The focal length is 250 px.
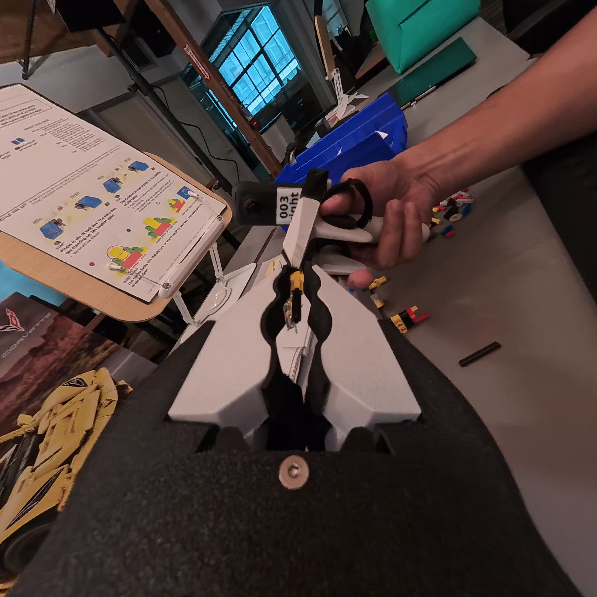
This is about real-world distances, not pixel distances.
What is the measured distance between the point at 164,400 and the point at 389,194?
0.807ft

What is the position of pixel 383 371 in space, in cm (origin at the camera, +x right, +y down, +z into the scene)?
(2.6, 2.2, 7.6)

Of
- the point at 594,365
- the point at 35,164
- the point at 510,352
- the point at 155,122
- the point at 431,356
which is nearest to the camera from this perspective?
the point at 594,365

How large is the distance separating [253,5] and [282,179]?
6676 mm

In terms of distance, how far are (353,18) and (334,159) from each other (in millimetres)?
7022

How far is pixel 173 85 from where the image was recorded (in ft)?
15.25

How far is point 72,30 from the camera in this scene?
0.55 meters

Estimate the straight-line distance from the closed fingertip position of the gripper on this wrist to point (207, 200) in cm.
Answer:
48.9

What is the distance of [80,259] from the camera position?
39.1 centimetres

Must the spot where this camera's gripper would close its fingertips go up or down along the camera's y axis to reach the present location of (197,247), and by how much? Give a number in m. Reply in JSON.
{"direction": "up", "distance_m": 0.083}

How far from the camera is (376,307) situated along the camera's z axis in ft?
0.92

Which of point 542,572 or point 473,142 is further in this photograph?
point 473,142

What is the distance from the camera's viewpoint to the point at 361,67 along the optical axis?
2.36 metres

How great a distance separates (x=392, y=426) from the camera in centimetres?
6.2

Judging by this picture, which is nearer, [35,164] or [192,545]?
[192,545]

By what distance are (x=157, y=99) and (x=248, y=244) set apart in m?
0.46

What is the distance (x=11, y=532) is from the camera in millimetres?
235

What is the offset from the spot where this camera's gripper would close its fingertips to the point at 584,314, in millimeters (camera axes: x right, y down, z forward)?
(198, 25, 21)

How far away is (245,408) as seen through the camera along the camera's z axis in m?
0.07

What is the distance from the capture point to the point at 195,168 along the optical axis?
4.60m

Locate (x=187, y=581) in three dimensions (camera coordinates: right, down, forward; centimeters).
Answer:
(-1.7, 4.2, 3.8)

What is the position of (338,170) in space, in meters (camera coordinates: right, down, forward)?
(0.070, -0.227, 0.444)

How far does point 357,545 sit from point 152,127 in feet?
18.30

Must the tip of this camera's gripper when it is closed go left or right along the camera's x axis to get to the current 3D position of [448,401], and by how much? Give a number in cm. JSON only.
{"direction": "right", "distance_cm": 4.1}

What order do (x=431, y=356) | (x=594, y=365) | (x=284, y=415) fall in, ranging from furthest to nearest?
(x=284, y=415), (x=431, y=356), (x=594, y=365)

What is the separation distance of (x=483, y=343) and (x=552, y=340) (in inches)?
1.54

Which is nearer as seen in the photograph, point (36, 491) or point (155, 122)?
point (36, 491)
